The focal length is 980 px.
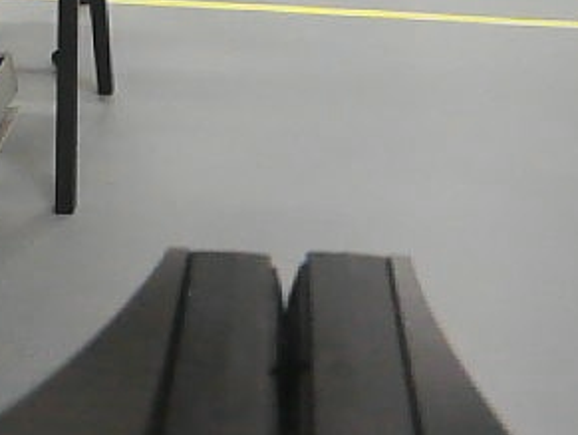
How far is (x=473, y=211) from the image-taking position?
200.2 centimetres

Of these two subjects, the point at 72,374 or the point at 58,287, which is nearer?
the point at 72,374

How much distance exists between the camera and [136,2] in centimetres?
300.9

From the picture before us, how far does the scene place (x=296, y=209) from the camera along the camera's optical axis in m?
1.969

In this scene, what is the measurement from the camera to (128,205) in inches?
76.83

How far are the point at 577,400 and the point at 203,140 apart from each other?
102.4 cm

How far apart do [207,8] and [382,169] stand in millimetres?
1110

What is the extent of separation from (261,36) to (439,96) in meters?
0.604

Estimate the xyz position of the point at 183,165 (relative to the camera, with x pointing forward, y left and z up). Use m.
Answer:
(2.104, 0.227, 0.111)

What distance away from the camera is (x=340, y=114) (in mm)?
2368

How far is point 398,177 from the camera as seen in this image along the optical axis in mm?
2110

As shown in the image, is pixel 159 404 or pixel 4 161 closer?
pixel 159 404

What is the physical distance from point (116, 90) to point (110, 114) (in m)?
0.140

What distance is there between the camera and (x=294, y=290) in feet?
0.380

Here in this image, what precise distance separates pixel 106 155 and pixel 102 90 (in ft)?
1.066

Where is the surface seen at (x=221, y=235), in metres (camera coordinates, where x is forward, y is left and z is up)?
(1.874, 0.129, -0.034)

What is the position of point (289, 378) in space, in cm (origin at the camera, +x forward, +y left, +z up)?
(10.1, 0.0, -1.6)

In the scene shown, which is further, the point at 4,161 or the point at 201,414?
the point at 4,161

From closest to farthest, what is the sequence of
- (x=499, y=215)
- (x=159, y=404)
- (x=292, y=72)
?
(x=159, y=404) < (x=499, y=215) < (x=292, y=72)

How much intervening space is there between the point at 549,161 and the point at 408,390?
7.205ft

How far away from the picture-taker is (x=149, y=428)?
0.087 m

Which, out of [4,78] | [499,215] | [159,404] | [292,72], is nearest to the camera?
[159,404]

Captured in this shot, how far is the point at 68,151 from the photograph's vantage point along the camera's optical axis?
186.9 cm
